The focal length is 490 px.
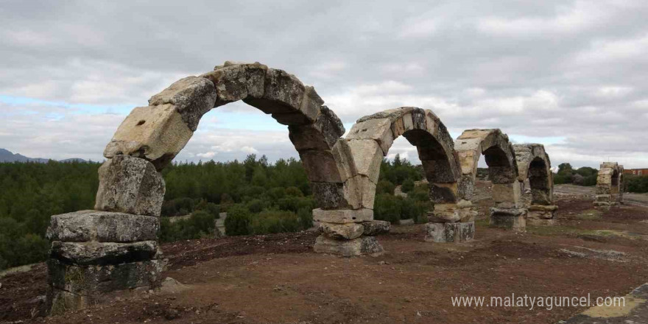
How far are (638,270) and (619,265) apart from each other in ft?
1.19

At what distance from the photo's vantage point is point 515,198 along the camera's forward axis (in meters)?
13.2

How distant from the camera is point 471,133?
38.1ft

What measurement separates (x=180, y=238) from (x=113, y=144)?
8.16 metres

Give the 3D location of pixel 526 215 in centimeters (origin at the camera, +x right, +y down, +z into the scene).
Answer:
(571, 151, 1379)

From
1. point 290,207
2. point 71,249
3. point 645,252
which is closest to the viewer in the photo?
point 71,249

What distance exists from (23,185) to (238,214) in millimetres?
8806

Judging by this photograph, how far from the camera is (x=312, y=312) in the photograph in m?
4.65

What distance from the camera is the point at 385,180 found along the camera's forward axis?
78.6ft

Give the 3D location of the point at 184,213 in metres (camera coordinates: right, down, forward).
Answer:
(-4.55, 1.69, 15.92)

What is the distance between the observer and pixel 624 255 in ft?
29.7

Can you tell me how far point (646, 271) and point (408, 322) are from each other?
204 inches

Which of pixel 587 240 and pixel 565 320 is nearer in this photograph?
pixel 565 320

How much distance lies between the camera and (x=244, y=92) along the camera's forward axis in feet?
19.6

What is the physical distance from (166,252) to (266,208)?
6.38m

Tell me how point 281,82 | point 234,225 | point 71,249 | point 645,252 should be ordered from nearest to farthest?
point 71,249, point 281,82, point 645,252, point 234,225

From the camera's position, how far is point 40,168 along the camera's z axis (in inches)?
831

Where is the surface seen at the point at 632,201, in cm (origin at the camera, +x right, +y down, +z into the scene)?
(1644, 210, 2603)

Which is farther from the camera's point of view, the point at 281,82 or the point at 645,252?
the point at 645,252

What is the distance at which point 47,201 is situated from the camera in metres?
12.2

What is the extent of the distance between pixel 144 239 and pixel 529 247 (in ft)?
24.4

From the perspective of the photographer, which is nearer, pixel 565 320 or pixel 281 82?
pixel 565 320

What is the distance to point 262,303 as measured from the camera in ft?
15.8
